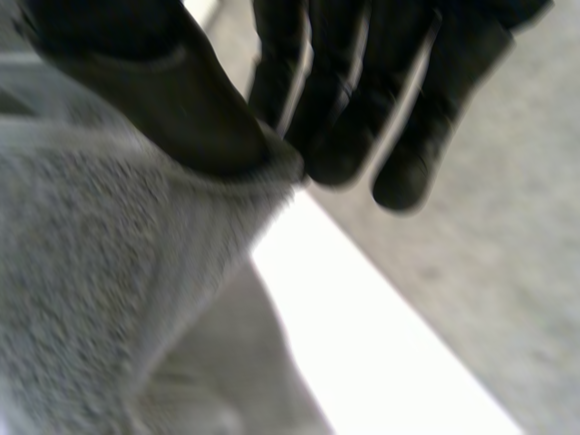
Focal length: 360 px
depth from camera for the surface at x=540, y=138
22.1 inches
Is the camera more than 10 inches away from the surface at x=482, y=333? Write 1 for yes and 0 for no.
1
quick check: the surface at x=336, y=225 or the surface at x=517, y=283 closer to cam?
The surface at x=517, y=283
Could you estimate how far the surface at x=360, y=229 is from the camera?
28.0 inches
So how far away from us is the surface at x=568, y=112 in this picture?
21.3 inches
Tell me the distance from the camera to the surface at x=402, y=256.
26.4 inches
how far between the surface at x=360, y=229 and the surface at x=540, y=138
13.1 inches
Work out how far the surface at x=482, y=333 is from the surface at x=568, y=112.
14.9 inches
